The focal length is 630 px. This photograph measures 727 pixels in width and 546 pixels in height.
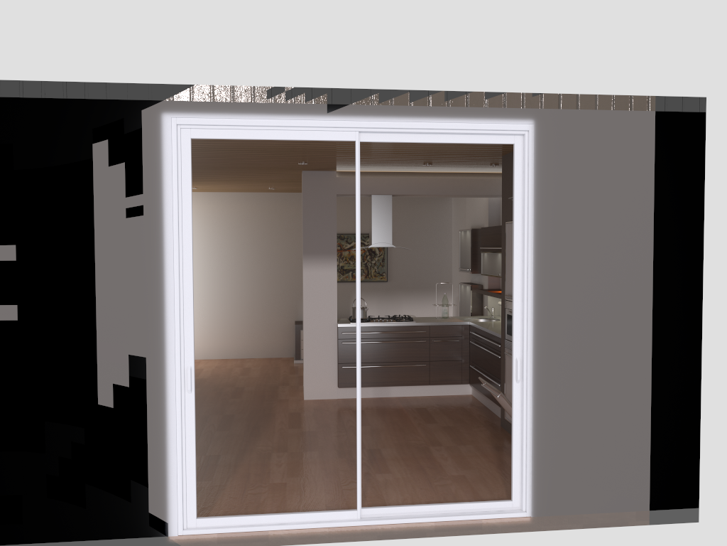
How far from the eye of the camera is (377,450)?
5601mm

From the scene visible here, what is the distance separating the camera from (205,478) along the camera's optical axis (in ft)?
16.2

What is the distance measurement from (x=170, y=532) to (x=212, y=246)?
666cm

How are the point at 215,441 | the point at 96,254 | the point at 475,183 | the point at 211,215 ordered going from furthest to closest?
the point at 211,215
the point at 475,183
the point at 215,441
the point at 96,254

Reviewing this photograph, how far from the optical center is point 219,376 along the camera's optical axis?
886 cm

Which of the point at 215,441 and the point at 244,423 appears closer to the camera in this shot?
the point at 215,441

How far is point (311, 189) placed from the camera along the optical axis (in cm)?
738

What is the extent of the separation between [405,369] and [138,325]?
418cm

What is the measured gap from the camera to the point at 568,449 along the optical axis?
13.8ft

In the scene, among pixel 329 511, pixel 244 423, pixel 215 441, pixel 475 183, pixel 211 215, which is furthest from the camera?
pixel 211 215

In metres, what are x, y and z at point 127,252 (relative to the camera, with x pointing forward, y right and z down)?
(3.85, -1.44, -0.12)

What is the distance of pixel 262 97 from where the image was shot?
3902mm

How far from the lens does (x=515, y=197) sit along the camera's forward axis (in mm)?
4163

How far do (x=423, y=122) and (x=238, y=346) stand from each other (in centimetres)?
704

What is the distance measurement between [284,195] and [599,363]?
694 cm

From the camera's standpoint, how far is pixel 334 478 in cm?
492

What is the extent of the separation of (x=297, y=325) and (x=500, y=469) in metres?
5.24

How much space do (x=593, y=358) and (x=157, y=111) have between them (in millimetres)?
3222

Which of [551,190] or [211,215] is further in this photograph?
[211,215]

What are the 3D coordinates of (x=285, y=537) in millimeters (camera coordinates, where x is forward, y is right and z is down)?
(4026, -502, 1691)

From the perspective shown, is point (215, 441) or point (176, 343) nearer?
point (176, 343)

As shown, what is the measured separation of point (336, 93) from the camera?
13.0 feet

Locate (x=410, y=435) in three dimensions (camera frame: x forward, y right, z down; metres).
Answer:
(6.04, 0.45, 1.56)
